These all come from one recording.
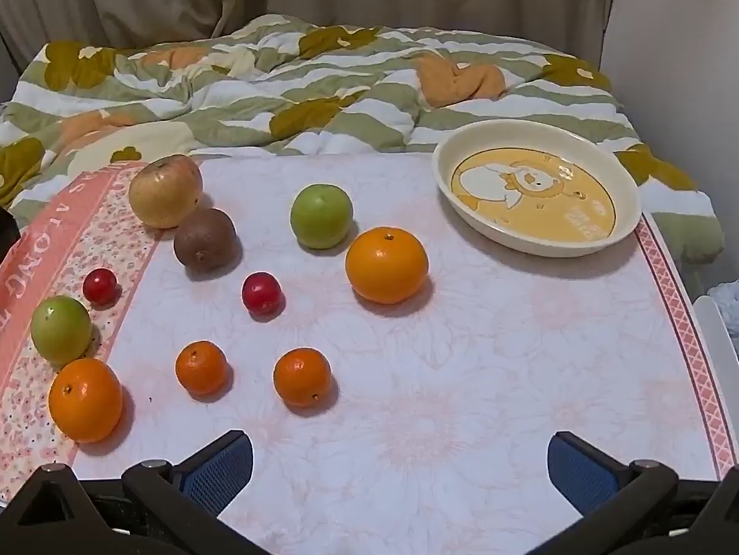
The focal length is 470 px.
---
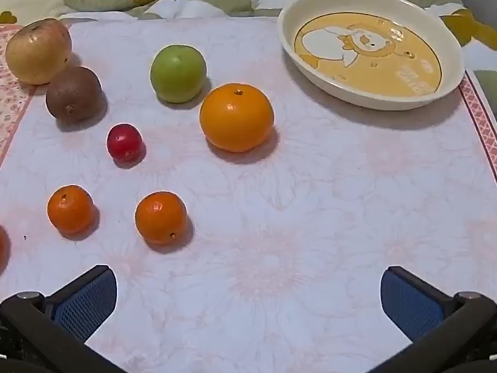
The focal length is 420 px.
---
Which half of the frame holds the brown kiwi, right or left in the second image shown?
left
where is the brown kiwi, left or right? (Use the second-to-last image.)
left
